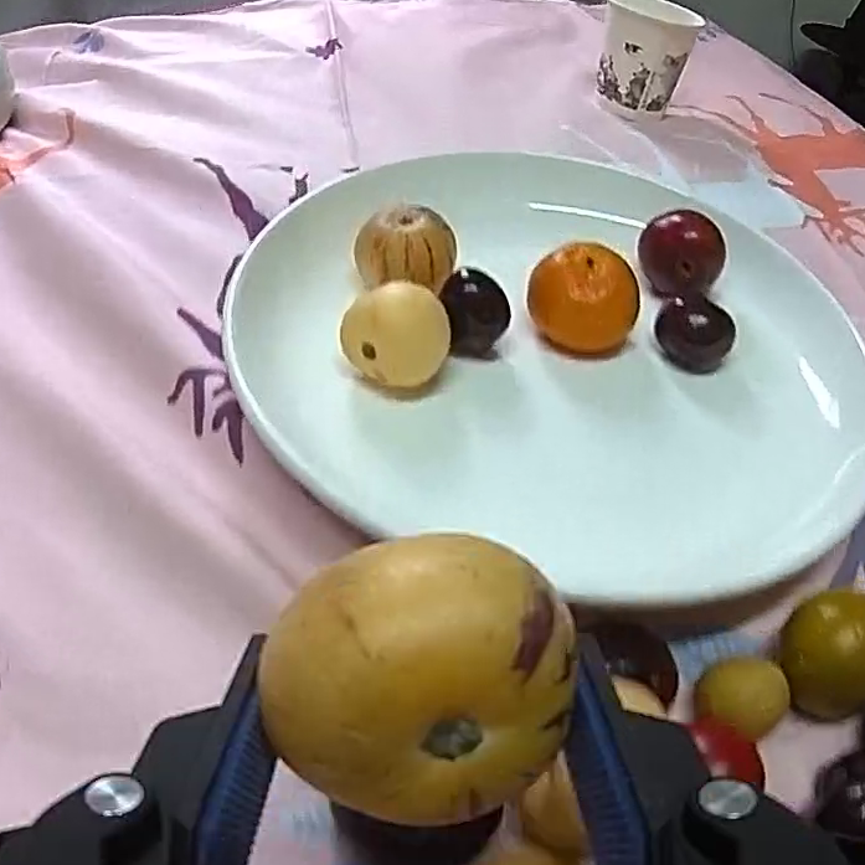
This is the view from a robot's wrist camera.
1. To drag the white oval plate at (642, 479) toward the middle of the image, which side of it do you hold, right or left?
Left
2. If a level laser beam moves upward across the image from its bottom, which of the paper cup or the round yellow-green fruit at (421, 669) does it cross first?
The round yellow-green fruit
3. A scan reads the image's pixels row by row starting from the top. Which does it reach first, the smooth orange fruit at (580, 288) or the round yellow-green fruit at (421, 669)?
The smooth orange fruit
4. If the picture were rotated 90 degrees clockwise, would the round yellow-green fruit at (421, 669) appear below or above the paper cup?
Above
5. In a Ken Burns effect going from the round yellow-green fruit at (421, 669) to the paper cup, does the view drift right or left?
Right
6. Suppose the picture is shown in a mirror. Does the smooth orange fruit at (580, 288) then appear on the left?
Yes
